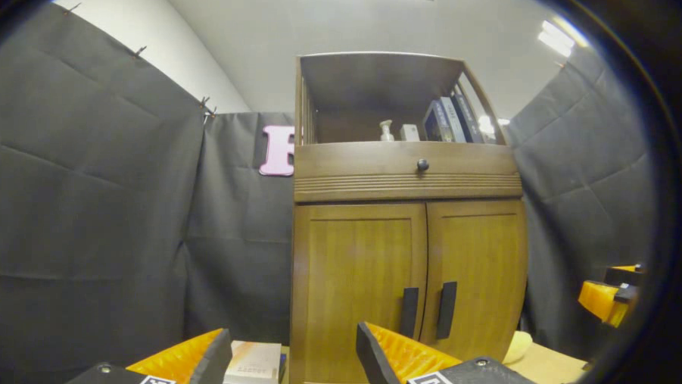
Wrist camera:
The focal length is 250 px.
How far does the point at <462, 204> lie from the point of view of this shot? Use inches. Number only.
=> 20.5
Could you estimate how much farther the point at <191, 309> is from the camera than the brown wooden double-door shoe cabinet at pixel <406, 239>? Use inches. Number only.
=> 12.6
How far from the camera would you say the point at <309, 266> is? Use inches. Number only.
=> 19.5
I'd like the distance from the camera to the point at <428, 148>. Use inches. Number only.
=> 22.9
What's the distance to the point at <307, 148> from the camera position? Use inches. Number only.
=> 22.7
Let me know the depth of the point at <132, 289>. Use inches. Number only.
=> 21.9
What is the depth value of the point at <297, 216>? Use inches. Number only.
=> 20.5
